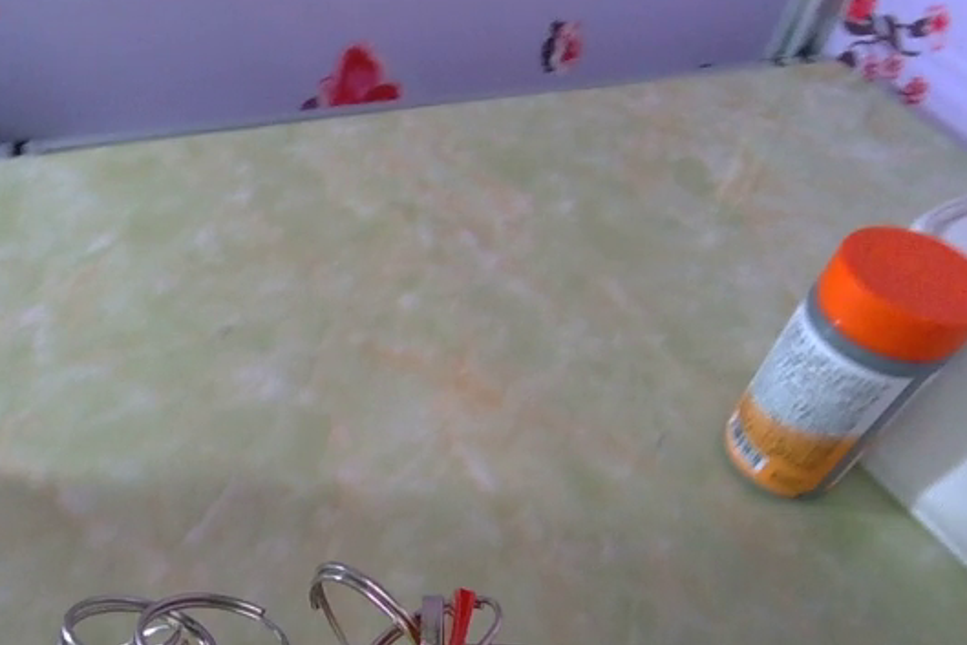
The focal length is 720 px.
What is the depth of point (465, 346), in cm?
35.8
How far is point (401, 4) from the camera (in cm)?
52.9
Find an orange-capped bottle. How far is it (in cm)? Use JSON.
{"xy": [900, 300], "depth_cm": 23.1}
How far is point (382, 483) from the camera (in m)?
0.305
